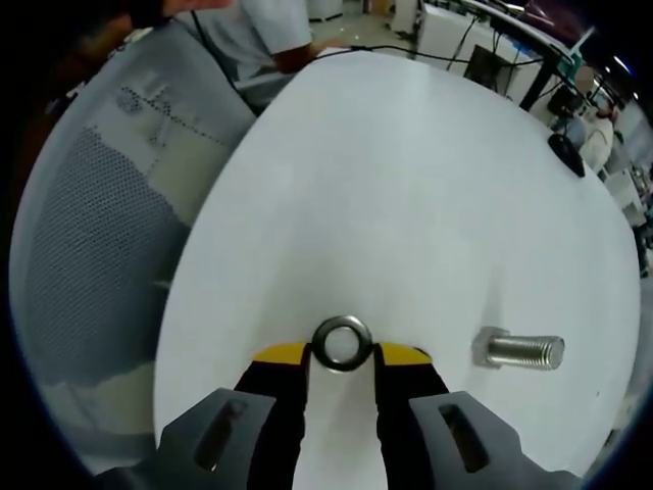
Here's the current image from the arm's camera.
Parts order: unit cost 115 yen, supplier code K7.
Q1. i need the depth for the spot at pixel column 501, row 345
Answer in meters.
A1. 0.095

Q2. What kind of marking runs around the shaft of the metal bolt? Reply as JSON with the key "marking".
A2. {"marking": "screw threads"}

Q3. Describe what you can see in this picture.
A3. Your gripper is holding a metal ring above a white table, with a silver bolt to the right, a grey chair on the left and a cluttered room behind.

Q4. Could you tell me how far apart the spot at pixel column 498, row 287 and the washer seen at column 340, row 342 really are in meters?
A4. 0.123

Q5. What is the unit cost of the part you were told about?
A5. 115 yen

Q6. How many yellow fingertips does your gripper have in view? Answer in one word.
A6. Two

